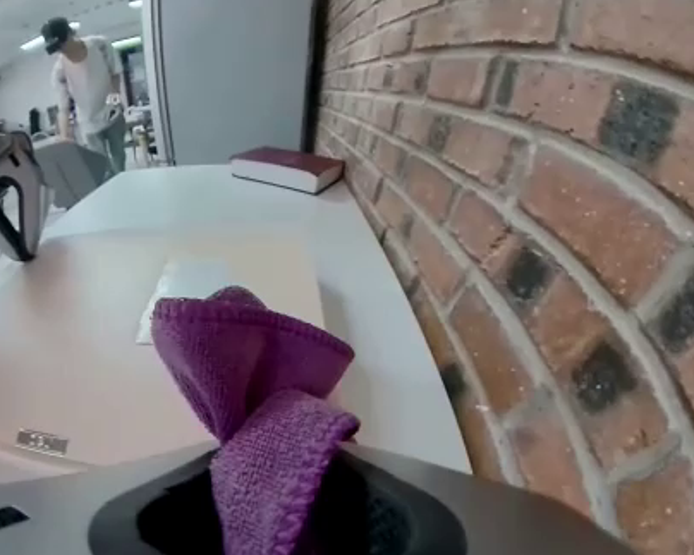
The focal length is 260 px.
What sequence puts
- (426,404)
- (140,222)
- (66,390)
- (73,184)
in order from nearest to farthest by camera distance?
(66,390) → (426,404) → (140,222) → (73,184)

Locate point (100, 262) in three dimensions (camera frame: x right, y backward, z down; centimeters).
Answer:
(-22.4, -17.3, -2.3)

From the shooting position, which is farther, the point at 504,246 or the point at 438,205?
the point at 438,205

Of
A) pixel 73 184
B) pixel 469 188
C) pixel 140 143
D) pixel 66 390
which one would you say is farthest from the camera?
pixel 140 143

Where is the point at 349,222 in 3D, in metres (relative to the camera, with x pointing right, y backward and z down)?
(0.006, -0.458, -0.095)

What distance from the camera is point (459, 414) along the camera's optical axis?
0.230m

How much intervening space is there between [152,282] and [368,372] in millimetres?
201

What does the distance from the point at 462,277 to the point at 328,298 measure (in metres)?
0.139

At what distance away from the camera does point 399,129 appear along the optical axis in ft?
1.241

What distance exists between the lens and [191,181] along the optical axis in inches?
20.37

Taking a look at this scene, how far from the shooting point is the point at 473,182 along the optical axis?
243mm

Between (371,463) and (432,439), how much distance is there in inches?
5.62

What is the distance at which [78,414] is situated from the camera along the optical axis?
78mm

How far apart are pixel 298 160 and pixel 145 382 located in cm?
57.1

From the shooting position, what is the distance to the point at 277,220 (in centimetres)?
41.9

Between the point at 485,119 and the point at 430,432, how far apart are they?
0.273m

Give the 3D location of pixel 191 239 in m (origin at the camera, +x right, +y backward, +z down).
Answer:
(-0.150, -0.225, -0.042)

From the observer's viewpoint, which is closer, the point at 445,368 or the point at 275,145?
the point at 445,368

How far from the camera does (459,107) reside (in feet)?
0.823

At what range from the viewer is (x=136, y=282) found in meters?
0.164

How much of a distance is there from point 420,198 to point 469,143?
0.098m

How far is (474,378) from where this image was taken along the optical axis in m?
0.222

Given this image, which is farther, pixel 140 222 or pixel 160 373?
pixel 140 222
